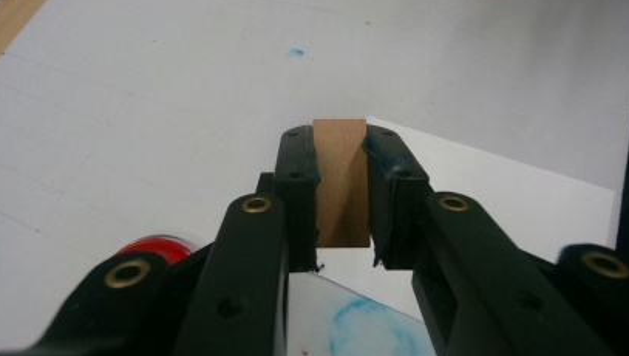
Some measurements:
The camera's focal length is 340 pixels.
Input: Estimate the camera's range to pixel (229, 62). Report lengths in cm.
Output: 26.7 centimetres
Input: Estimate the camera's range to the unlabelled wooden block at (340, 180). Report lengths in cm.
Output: 10.0 centimetres
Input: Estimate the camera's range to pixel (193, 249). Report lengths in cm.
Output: 21.5 centimetres
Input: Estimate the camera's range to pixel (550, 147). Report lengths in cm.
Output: 20.3 centimetres
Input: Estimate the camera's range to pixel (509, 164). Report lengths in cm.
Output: 20.3 centimetres
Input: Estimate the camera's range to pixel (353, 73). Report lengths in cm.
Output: 24.5 centimetres
